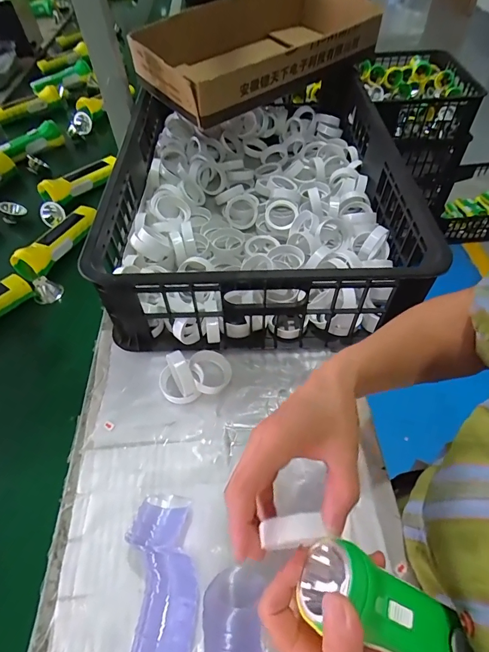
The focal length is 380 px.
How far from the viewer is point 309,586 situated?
23.3cm

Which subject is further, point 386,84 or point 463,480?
point 386,84

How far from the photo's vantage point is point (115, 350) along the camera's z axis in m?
0.494

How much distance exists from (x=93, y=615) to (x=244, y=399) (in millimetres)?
242

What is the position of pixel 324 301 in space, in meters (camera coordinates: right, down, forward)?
(0.102, -0.031, 0.482)

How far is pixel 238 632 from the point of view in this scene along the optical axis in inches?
11.60

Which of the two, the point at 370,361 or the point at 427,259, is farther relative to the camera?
the point at 427,259

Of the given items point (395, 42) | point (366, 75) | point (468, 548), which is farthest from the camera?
point (395, 42)

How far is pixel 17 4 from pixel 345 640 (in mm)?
1663

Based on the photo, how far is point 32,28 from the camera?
3.994 feet

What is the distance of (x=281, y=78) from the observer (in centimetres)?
62.7

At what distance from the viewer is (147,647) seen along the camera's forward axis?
280mm

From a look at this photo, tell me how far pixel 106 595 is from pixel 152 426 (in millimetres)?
158

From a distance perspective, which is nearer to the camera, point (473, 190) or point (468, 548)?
point (468, 548)

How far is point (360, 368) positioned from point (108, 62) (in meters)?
0.575

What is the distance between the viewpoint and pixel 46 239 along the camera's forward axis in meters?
0.624

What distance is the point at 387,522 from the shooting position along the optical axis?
0.364m

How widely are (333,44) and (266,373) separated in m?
0.586

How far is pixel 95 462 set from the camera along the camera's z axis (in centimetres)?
41.0

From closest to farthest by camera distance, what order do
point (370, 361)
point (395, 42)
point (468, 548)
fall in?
point (468, 548) → point (370, 361) → point (395, 42)

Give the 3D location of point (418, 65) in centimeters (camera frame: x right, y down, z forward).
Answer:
(58.4, -87.5, 126.4)

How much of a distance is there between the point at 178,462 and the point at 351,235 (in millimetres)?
401

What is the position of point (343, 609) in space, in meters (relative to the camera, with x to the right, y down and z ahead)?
(0.054, 0.153, 0.203)
